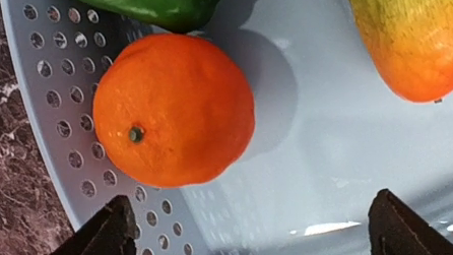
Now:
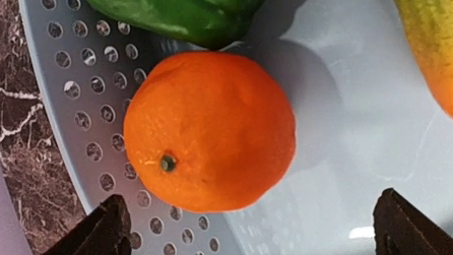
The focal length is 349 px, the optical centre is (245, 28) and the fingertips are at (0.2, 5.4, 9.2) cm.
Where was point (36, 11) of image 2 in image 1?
out of view
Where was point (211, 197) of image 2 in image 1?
[177, 167]
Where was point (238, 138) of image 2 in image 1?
[202, 109]
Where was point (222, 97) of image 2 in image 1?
[188, 71]
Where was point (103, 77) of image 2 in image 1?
[73, 60]
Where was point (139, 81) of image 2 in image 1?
[106, 67]
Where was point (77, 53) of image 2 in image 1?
[51, 36]
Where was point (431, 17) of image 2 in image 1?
[376, 0]
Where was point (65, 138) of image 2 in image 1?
[37, 115]
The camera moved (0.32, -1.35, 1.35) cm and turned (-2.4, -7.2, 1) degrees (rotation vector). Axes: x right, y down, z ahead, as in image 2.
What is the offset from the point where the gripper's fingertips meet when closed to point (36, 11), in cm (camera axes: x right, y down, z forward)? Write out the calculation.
In image 1: out of view, so can't triangulate
Depth by eye ≈ 14.2 cm
Right of the camera ≈ -9.7 cm
Down from the camera ≈ -0.8 cm
From the fingertips = (right, down, depth) - fingertips = (-9.7, -0.8, 14.2) - (0.2, 5.4, 9.2) = (-9.9, -6.2, 5.0) cm
Between the fingers? no
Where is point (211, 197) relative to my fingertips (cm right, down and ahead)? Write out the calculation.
In image 1: (177, 167)
Lens distortion: too large to triangulate
Depth by eye ≈ 11.9 cm
Right of the camera ≈ -1.2 cm
Down from the camera ≈ 6.3 cm
From the fingertips = (right, down, depth) - fingertips = (-1.2, 6.3, 11.9) - (0.2, 5.4, 9.2) = (-1.4, 0.9, 2.7) cm
Between the fingers? no
